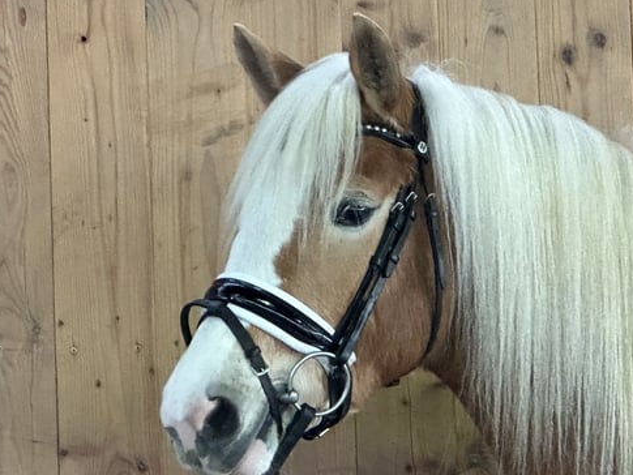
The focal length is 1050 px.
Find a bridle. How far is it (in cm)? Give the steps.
Position in the image: (309, 321)
Edges: (262, 389), (427, 133)
Span in the image = √((427 - 262)² + (389 - 133)²) = 305 px
True span ≈ 35.0 cm
Distance from the camera = focal length · true span / span in the image = 1050 · 35.0 / 305 = 120.5 cm
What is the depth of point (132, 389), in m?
1.761
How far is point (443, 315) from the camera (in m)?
1.291
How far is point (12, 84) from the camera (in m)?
1.795
